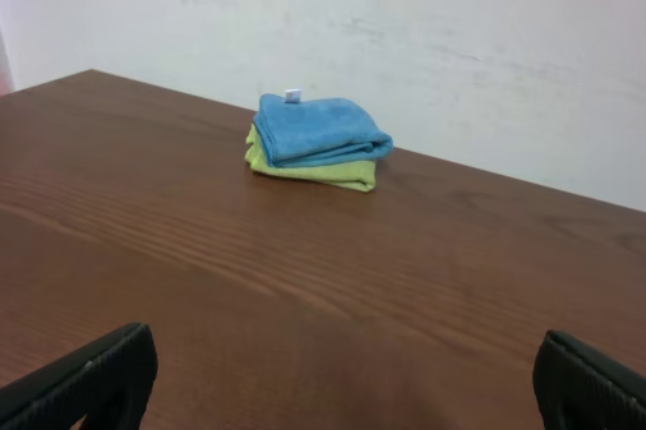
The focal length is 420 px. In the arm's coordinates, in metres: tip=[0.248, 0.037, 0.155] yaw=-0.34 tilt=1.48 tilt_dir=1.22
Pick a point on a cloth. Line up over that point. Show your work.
Cloth: at (318, 132)
Going straight down, the gripper lands: below the image
Error right in the image ≈ -0.011 m
Error up in the image ≈ 0.394 m
Image right, in the arm's axes = (cos(yaw), sin(yaw)) = (cos(-0.34), sin(-0.34)) = (0.943, -0.333)
Image up, in the arm's axes = (-sin(yaw), cos(yaw)) = (0.333, 0.943)
Move = error right * image right + error up * image up = -0.011 * (0.943, -0.333) + 0.394 * (0.333, 0.943) = (0.121, 0.375) m
Target = tip + move = (0.248, 0.037) + (0.121, 0.375) = (0.369, 0.412) m
Distance to move = sqrt(0.121^2 + 0.375^2) = 0.394 m
Lined up before the move (within 0.02 m)? 0.394 >= 0.02, so no
